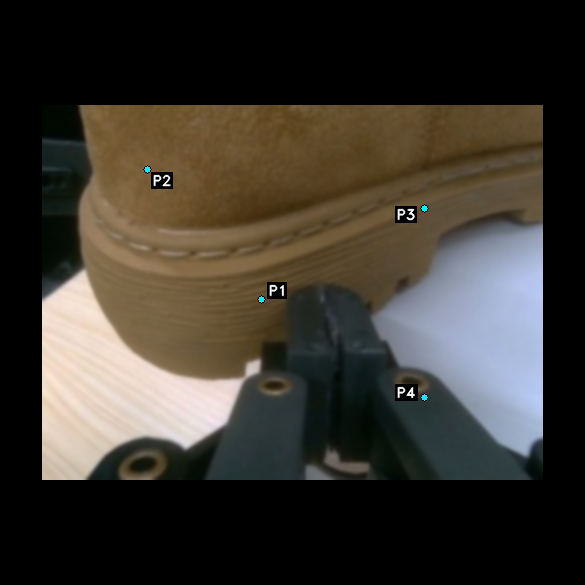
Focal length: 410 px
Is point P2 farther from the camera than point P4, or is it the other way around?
Point P2 lies farther out.
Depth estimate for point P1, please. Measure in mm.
Depth: 97 millimetres.
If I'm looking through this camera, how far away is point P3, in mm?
Point P3 sits about 112 millimetres away.
